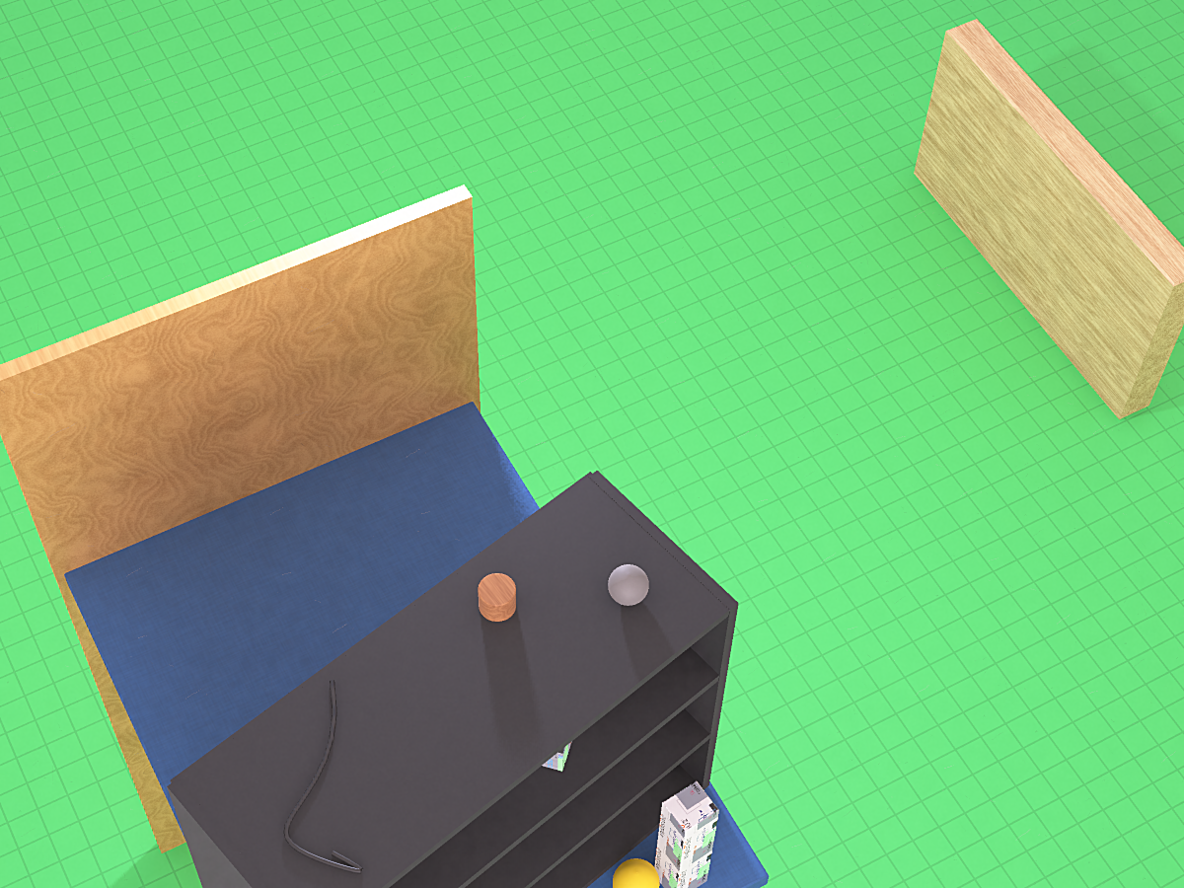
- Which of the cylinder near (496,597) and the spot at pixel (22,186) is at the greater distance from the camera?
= spot at pixel (22,186)
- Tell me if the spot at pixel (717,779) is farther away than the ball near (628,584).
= Yes.
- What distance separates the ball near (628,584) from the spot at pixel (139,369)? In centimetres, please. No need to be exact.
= 65
